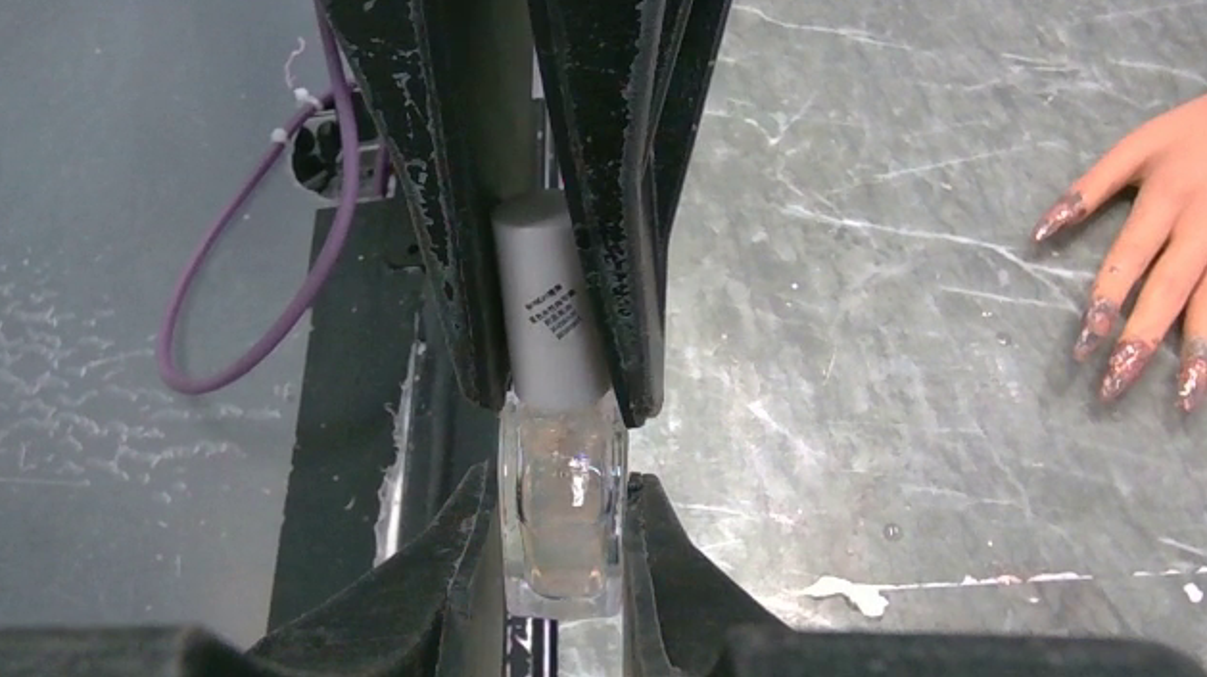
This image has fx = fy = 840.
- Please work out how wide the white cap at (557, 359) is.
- Around 12 millimeters across.
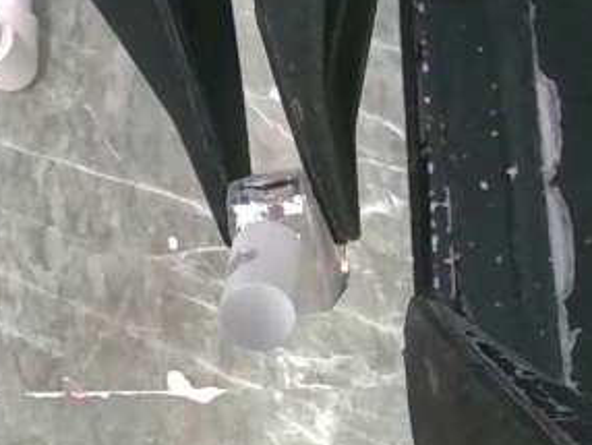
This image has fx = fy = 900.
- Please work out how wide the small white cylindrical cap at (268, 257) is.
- Around 13 millimeters across.
